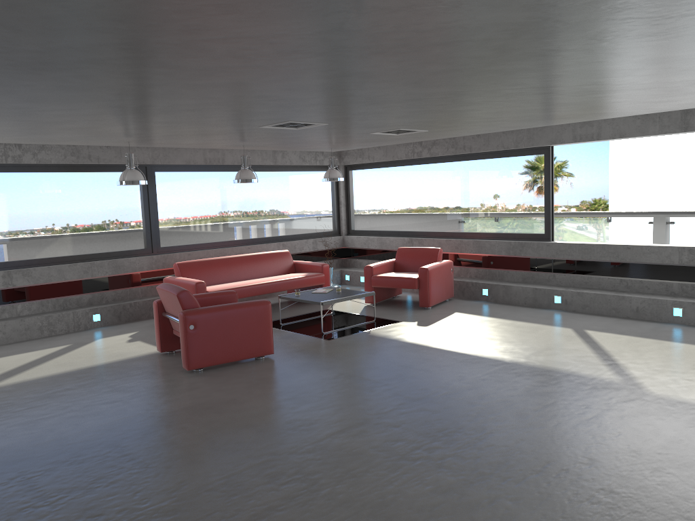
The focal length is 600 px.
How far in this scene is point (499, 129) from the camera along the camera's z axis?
8256 millimetres

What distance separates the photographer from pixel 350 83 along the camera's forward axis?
441 cm

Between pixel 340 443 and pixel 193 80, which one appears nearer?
pixel 193 80

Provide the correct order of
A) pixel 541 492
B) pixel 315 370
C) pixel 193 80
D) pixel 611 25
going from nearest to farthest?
pixel 611 25, pixel 541 492, pixel 193 80, pixel 315 370

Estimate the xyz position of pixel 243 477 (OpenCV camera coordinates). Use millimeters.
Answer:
(-688, 1432, 3975)

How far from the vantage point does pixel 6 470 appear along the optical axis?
166 inches

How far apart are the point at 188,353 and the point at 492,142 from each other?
6176 mm

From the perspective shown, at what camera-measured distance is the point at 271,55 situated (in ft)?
11.3

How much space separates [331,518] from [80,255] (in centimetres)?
722

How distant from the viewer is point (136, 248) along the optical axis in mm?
9893

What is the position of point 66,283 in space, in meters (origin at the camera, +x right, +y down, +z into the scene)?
(-4.22, 0.35, 9.02)

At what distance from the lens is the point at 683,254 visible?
26.3ft

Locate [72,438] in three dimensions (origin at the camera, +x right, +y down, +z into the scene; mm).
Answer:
(-2171, 1409, 4760)

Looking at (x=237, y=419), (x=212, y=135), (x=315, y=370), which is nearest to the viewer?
(x=237, y=419)

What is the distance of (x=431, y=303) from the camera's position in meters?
9.38

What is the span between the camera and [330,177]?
406 inches

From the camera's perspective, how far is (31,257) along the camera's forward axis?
8.81 meters

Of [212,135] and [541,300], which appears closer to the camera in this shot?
[212,135]

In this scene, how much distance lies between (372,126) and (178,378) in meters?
3.67

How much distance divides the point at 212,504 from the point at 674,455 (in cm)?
304

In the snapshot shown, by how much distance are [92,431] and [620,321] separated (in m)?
6.57

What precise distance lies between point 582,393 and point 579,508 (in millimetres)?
2062

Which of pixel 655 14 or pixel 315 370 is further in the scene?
pixel 315 370
